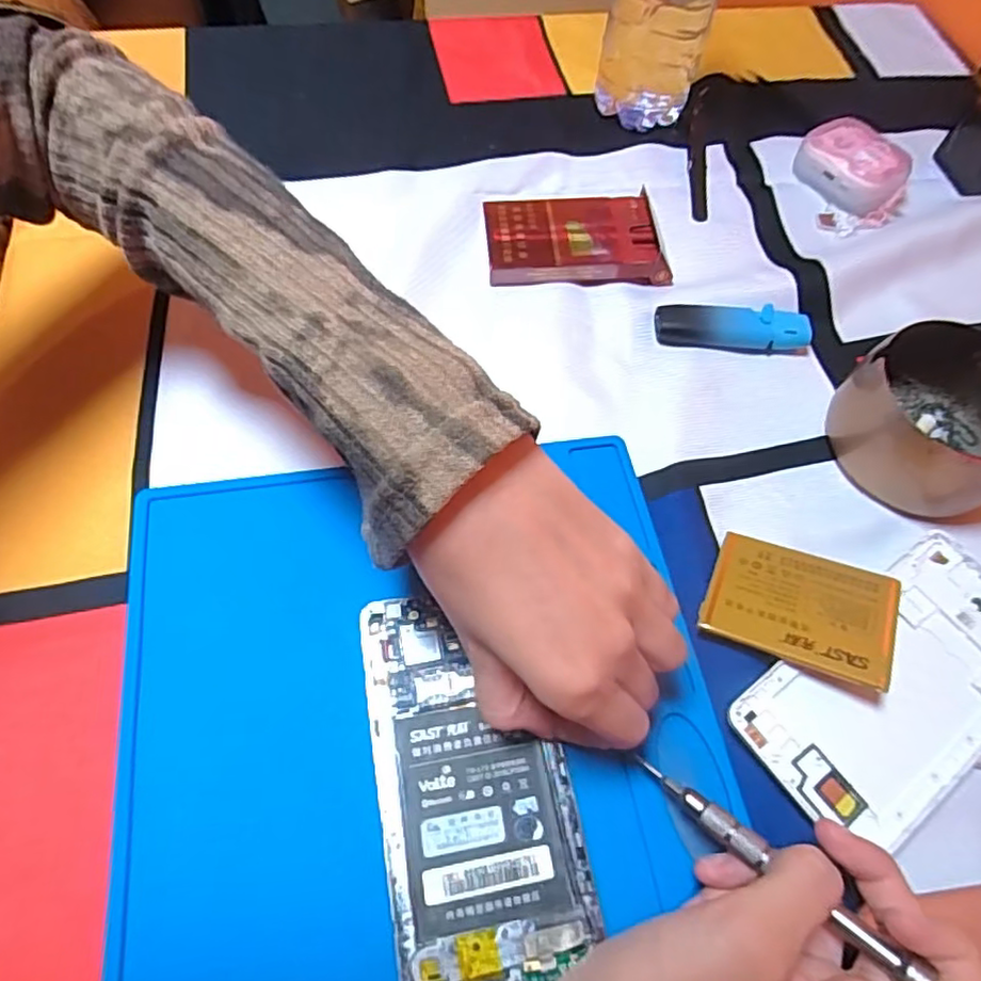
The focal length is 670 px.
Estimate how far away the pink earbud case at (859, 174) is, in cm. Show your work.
Edge pixels: (806, 135), (897, 199)
Actual size ≈ 7.3 cm
Size in pixels = √((897 - 806)² + (199 - 135)²) = 111 px
Depth = focal length × actual size / size in pixels = 670 × 7.3 / 111 = 44.1 cm
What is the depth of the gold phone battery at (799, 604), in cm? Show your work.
Edge pixels: (710, 581), (894, 639)
Actual size ≈ 8.3 cm
Size in pixels = √((894 - 710)² + (639 - 581)²) = 193 px
Depth = focal length × actual size / size in pixels = 670 × 8.3 / 193 = 28.8 cm
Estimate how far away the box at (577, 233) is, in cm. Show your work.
Edge pixels: (488, 248), (658, 238)
Actual size ≈ 10.0 cm
Size in pixels = √((658 - 488)² + (248 - 238)²) = 170 px
Depth = focal length × actual size / size in pixels = 670 × 10.0 / 170 = 39.4 cm
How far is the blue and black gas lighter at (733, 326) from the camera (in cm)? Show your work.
Edge pixels: (654, 329), (811, 329)
Actual size ≈ 8.7 cm
Size in pixels = 811 - 654 = 157 px
Depth = focal length × actual size / size in pixels = 670 × 8.7 / 157 = 37.1 cm
